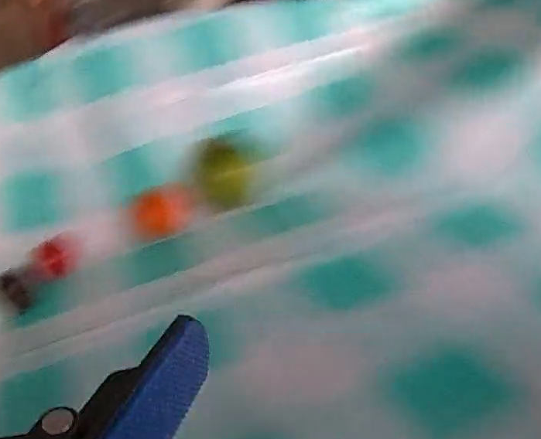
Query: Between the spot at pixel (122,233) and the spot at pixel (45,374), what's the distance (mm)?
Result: 163 millimetres
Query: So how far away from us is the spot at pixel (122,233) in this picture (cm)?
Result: 41.1 centimetres
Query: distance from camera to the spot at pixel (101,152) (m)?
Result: 0.437 metres
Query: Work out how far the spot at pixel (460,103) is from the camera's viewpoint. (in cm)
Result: 36.2 centimetres
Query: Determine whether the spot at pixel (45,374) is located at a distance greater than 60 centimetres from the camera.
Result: no
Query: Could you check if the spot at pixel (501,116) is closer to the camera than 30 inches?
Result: yes
